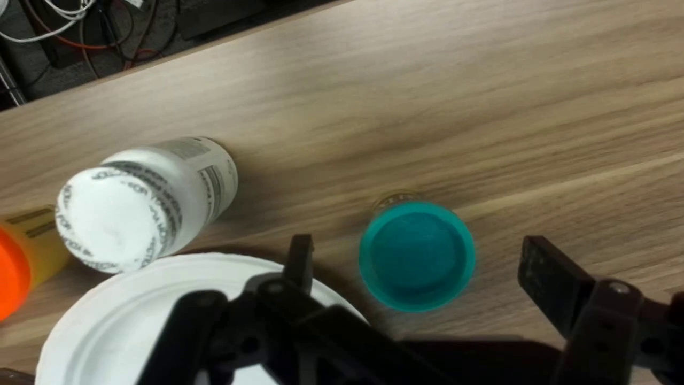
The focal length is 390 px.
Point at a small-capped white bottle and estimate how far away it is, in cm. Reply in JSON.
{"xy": [139, 203], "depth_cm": 13.6}
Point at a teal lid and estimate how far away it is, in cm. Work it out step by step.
Location: (417, 255)
Edge pixels: (359, 256), (474, 256)
Apparent size = 474 - 359 = 115 px
Real size ≈ 5.0 cm
Distance from the camera = focal length · real size / apparent size = 390 · 5.0 / 115 = 17.0 cm
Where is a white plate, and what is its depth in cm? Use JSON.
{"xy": [103, 336], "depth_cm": 22.9}
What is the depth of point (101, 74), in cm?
126.4
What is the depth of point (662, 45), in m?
0.20
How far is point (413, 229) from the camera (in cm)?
17.1
